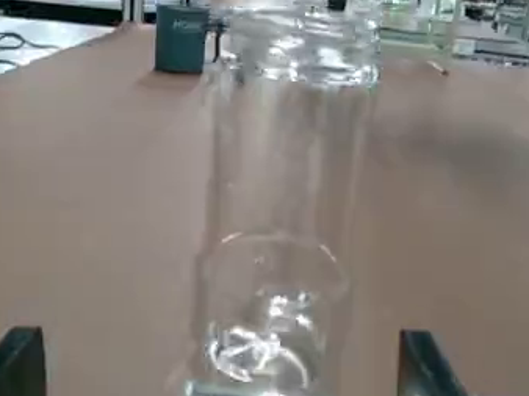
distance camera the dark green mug Roughly 93.1 centimeters from the viewpoint.
